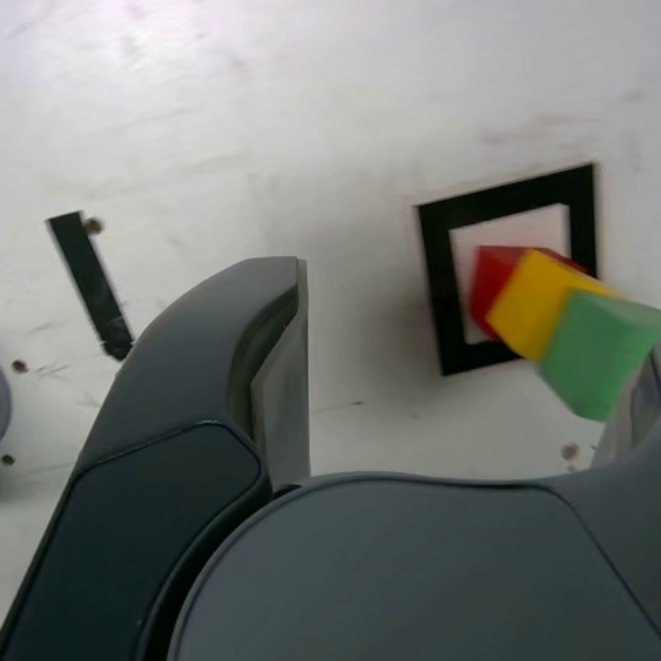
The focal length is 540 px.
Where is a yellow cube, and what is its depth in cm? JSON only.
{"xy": [529, 306], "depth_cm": 24.6}
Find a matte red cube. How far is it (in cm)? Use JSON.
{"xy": [495, 260], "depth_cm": 27.7}
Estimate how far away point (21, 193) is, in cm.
28.2
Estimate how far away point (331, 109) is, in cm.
26.7
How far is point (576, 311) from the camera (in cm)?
22.3
